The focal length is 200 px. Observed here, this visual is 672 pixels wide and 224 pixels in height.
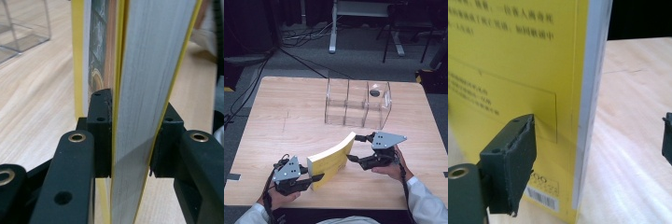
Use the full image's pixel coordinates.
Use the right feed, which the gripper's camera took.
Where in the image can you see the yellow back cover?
(502, 70)

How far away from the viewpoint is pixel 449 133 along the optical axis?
0.267 metres

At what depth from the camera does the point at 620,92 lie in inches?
13.44

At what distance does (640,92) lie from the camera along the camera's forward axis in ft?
1.124

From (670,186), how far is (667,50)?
394mm

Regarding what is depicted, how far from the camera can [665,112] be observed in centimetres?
30.4

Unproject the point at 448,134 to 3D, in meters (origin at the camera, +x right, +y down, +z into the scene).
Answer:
(-0.137, 0.028, 0.266)

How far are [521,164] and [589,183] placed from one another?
154mm

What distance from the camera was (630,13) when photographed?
4.059 feet

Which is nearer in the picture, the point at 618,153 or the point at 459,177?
the point at 459,177

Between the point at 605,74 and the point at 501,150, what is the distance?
0.346 metres

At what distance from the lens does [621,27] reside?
1293 millimetres

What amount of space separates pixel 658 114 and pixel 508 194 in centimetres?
28.8

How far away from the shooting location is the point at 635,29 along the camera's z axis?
1.295 m

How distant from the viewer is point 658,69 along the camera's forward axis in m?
0.409

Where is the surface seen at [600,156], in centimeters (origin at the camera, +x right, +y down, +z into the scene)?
(5.0, 5.4, 24.1)

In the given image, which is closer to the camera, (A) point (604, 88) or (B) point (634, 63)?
(A) point (604, 88)

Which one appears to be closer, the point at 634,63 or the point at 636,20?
the point at 634,63
